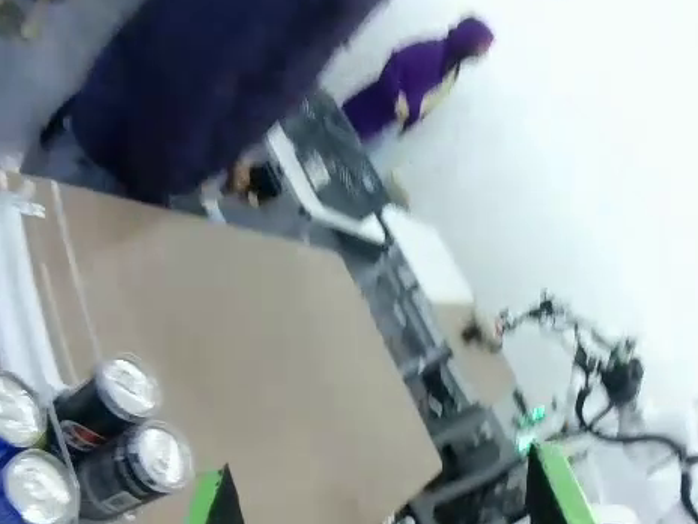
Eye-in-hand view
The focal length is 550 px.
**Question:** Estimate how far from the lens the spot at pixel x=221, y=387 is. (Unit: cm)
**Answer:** 72.3 cm

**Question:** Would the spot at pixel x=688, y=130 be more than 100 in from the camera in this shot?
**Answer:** yes

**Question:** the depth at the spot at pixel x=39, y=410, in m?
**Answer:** 0.313 m

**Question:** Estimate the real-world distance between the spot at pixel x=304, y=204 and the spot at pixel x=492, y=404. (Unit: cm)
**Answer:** 177.0 cm

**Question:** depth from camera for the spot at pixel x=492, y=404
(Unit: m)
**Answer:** 2.622 m

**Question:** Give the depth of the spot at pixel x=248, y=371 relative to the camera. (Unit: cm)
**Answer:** 79.7 cm

